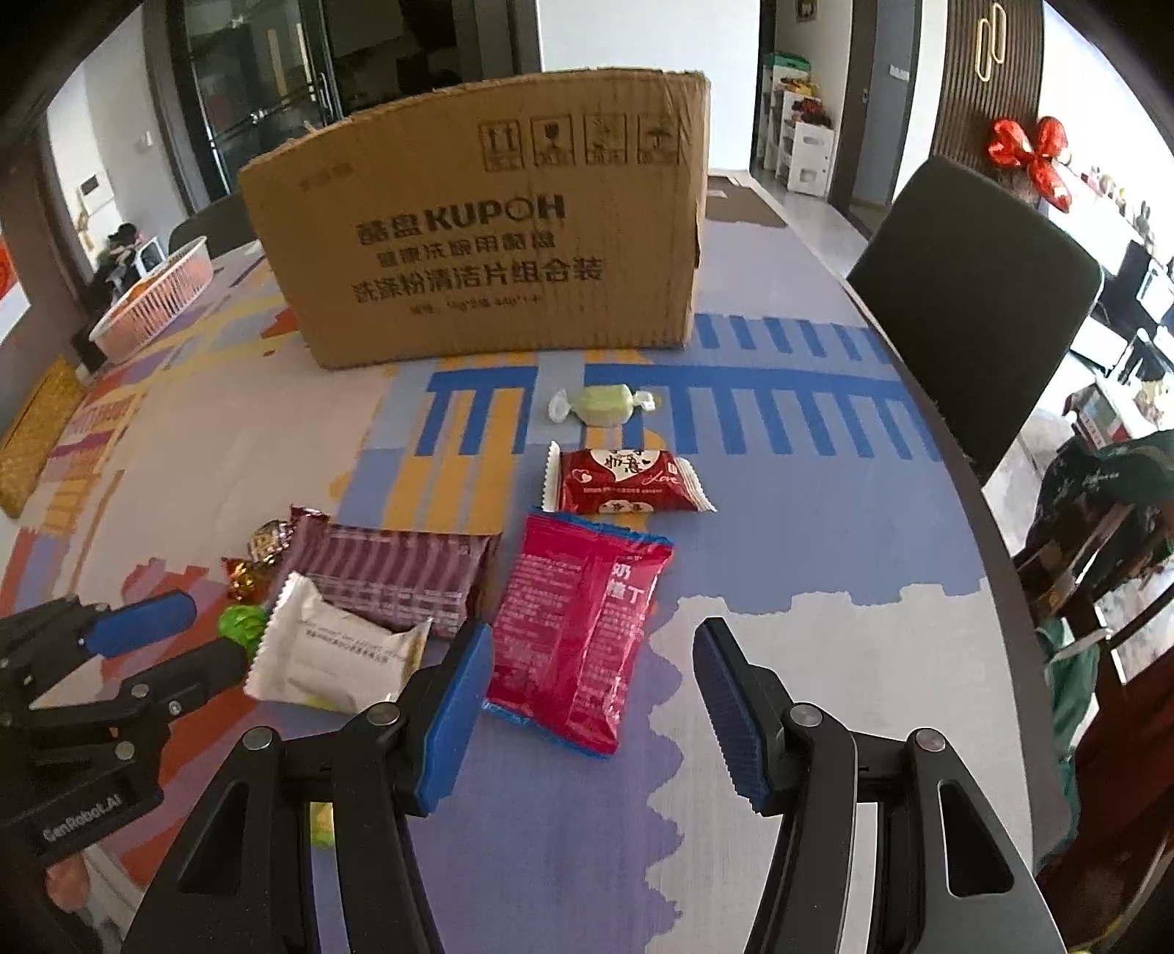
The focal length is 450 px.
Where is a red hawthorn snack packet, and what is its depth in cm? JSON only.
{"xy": [569, 627], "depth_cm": 13.9}
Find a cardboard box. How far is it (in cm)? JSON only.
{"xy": [519, 213], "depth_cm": 16.8}
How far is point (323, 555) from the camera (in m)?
0.164
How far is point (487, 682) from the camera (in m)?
0.108
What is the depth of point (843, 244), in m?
2.008
